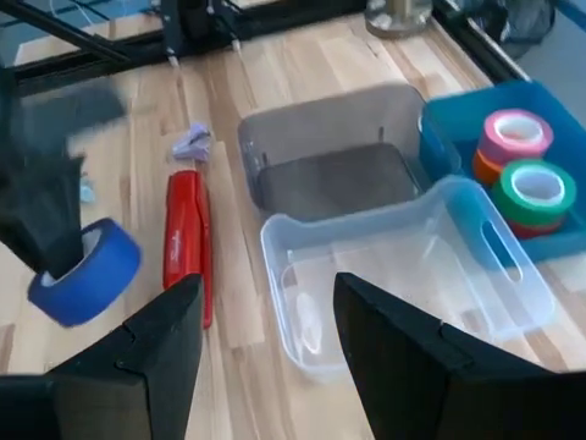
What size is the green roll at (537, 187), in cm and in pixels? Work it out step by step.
Actual span ≈ 6.6 cm
Endpoints: (519, 224), (549, 163)
Span in the image = √((549 − 519)² + (224 − 163)²) = 68 px
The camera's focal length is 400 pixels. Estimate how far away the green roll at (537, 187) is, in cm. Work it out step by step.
Distance from the camera = focal length × actual span ÷ span in the image = 400 × 6.6 ÷ 68 = 38.8 cm
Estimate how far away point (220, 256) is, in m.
0.440
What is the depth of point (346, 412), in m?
0.333
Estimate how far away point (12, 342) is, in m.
0.419
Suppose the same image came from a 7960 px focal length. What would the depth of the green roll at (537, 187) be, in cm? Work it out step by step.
Distance from the camera = focal length × actual span ÷ span in the image = 7960 × 6.6 ÷ 68 = 772.6 cm
